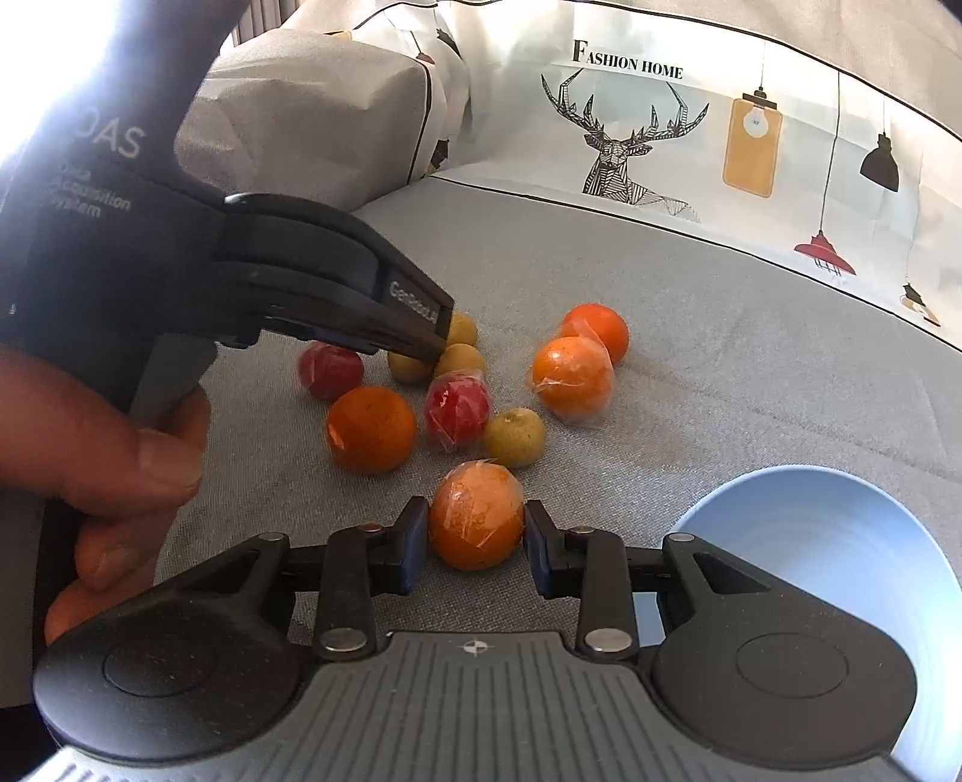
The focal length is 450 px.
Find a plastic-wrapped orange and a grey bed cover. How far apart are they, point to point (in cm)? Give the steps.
Plastic-wrapped orange: at (477, 518), depth ≈ 12.9 cm
Grey bed cover: at (692, 391), depth ≈ 23.1 cm
Offset in the image plane ≈ 12.6 cm
Depth offset = 23.1 - 12.9 = 10.2 cm
Straight-line distance = sqrt(offset in the image plane^2 + depth offset^2) = sqrt(12.6^2 + 10.2^2) = 16.2 cm
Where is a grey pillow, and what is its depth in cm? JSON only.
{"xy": [313, 103], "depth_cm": 25.2}
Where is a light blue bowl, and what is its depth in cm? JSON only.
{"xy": [842, 572], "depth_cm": 14.3}
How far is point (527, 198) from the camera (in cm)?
39.7
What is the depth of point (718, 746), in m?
0.034
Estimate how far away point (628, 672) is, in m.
0.050
